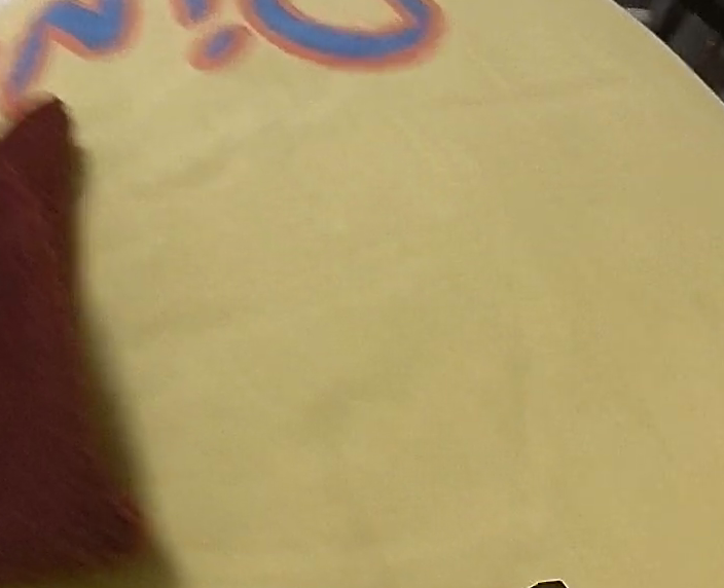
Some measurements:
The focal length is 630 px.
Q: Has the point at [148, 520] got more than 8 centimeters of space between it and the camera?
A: Yes
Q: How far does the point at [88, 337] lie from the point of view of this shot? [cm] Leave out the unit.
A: 20.7
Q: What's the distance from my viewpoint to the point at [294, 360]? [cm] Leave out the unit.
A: 20.9
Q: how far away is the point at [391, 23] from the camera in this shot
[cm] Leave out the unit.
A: 34.9
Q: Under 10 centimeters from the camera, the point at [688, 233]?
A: No
